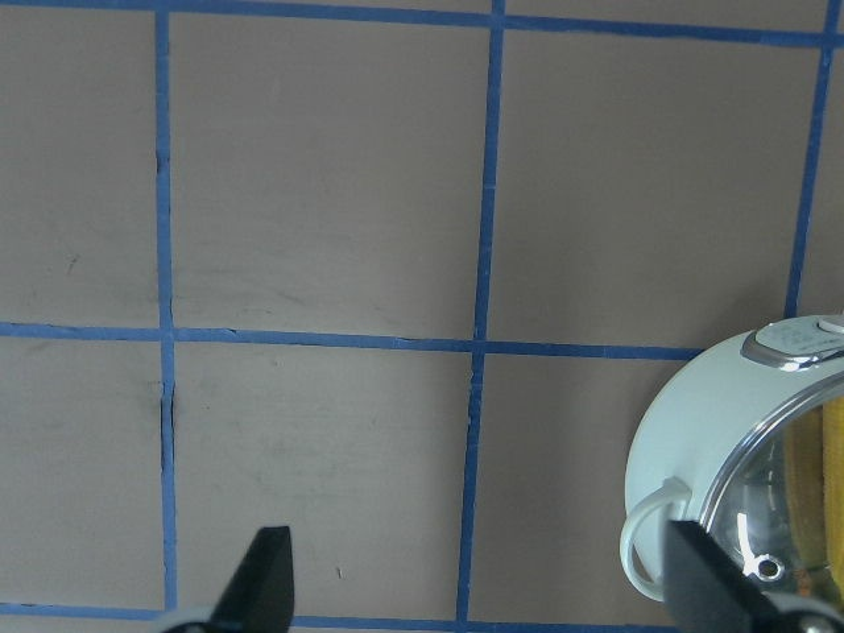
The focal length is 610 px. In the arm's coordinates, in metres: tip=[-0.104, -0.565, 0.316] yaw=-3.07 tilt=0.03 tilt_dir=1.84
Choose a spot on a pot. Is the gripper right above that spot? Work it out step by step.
Pot: pixel (686, 435)
Going straight down, the gripper lands at: (439, 337)
Offset right in the image: about 0.160 m
Offset up in the image: about -0.055 m
Image right, in the arm's axes = (cos(yaw), sin(yaw)) = (cos(-3.07), sin(-3.07)) = (-0.997, -0.072)
Image up, in the arm's axes = (-sin(yaw), cos(yaw)) = (0.072, -0.997)
Move = offset right * image right + offset up * image up = 0.160 * (-0.997, -0.072) + (-0.055) * (0.072, -0.997) = (-0.163, 0.043) m
New position = tip + move = (-0.104, -0.565) + (-0.163, 0.043) = (-0.267, -0.522) m
Distance to move = sqrt((-0.163)^2 + 0.043^2) = 0.169 m
Lined up (within 0.02 m)? 0.169 >= 0.02, so no
